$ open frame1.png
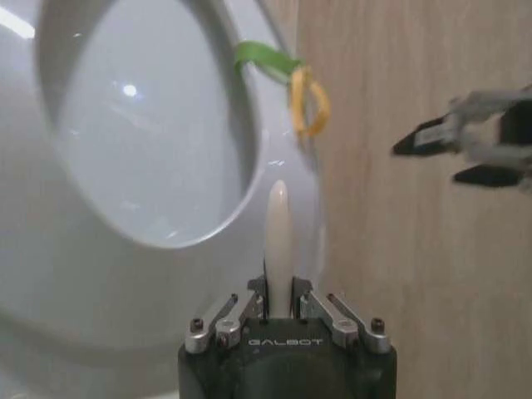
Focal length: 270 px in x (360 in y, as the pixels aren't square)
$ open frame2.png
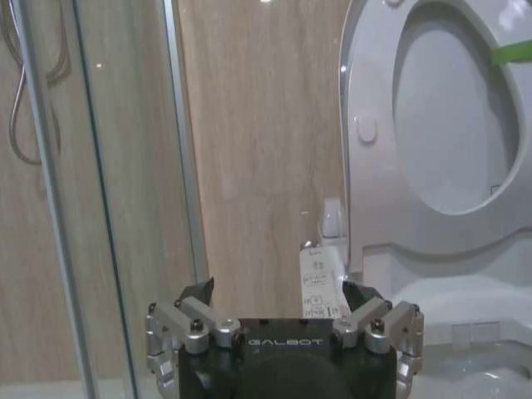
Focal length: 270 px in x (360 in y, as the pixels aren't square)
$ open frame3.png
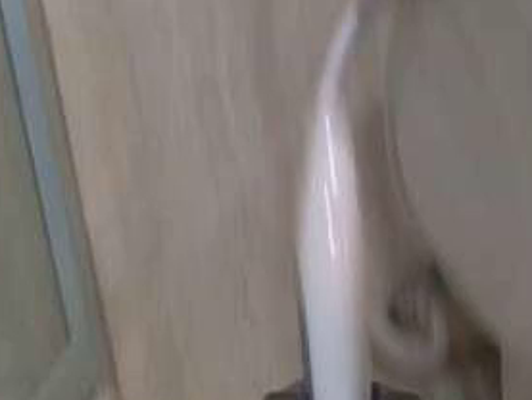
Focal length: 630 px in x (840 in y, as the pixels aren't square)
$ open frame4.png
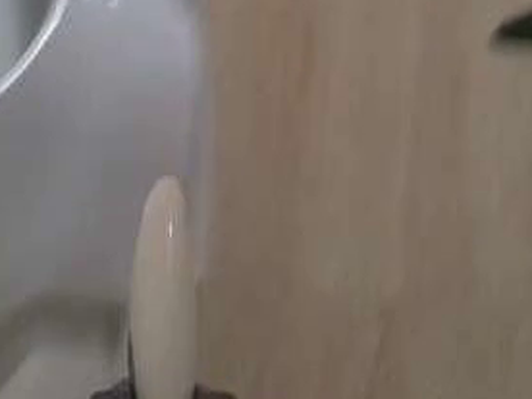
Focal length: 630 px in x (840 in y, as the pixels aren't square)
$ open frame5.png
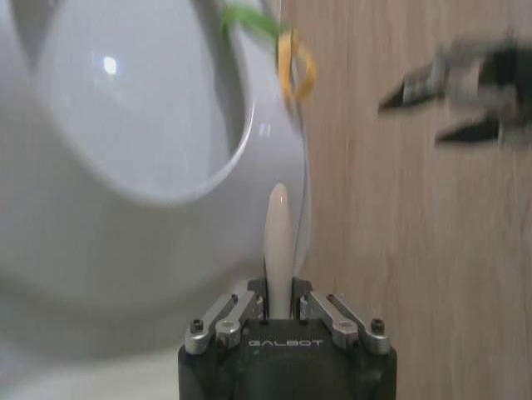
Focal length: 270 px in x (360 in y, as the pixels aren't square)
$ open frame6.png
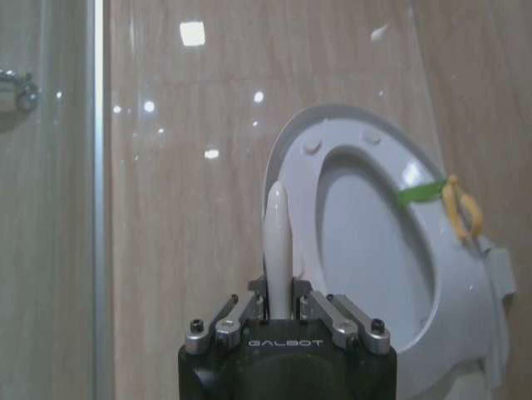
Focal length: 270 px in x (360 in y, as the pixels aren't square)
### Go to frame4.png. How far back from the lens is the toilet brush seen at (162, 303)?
18.2 centimetres

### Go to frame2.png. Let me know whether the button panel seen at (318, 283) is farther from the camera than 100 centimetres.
no

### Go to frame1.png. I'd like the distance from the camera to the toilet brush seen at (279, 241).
18.4 centimetres

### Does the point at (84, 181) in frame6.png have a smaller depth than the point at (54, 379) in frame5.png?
no

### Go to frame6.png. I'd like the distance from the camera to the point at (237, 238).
78.5 centimetres

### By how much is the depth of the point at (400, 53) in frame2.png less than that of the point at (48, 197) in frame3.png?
9.4 centimetres

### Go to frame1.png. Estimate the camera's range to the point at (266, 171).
29.2 centimetres

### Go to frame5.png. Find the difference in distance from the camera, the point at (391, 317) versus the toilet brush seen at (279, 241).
40.4 centimetres

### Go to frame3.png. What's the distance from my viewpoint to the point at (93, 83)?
65.5 centimetres

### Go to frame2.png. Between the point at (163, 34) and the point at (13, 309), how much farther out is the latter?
13.5 centimetres

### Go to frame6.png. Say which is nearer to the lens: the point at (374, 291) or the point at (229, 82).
the point at (374, 291)

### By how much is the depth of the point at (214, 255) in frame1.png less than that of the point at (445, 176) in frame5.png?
27.3 centimetres

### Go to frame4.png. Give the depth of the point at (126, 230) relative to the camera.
30.7 centimetres

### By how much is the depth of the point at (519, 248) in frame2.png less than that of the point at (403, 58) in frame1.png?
15.3 centimetres

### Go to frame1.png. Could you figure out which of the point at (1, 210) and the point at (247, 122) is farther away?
the point at (247, 122)

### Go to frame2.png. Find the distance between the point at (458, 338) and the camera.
46.4 centimetres

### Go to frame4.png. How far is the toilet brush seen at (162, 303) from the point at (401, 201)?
48.6 centimetres

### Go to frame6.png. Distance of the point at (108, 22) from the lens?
84.6 centimetres

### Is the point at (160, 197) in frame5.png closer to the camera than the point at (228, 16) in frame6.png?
yes

